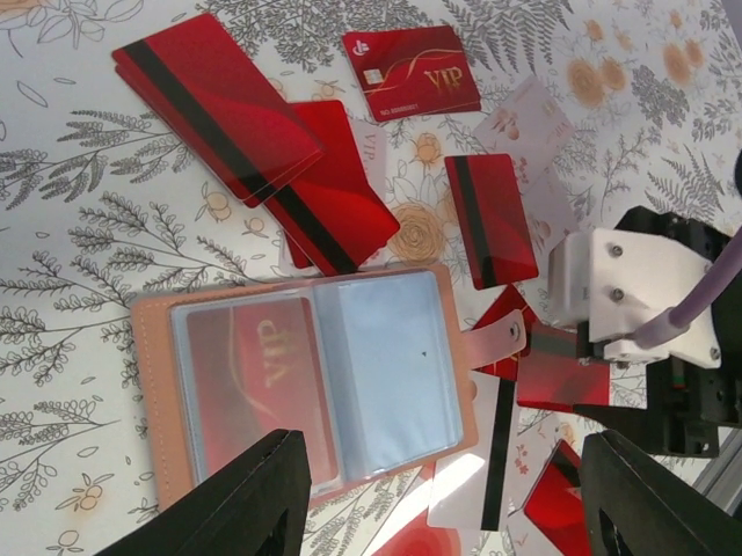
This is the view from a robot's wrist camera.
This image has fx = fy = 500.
Prompt: TCP to the red card at (406, 60), side/vertical/depth components? Answer in millimetres.
Response: Head 25 millimetres to the left, 62 millimetres up and 262 millimetres forward.

